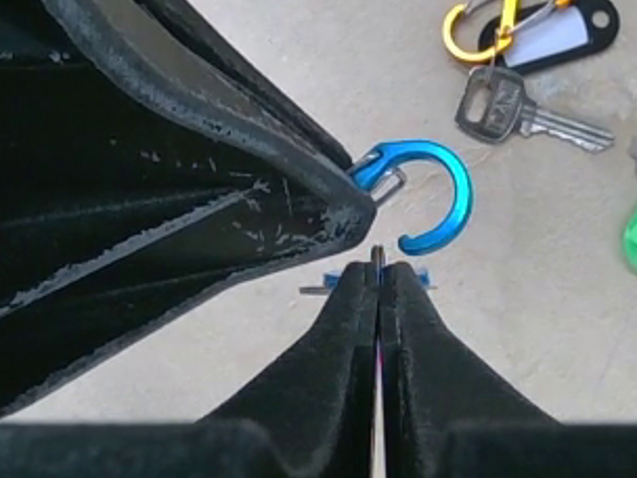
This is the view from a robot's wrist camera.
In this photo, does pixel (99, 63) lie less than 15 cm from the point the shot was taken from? Yes.
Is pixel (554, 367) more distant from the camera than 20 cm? Yes.
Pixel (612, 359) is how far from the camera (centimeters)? About 26.8 cm.
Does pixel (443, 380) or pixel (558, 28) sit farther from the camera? Pixel (558, 28).
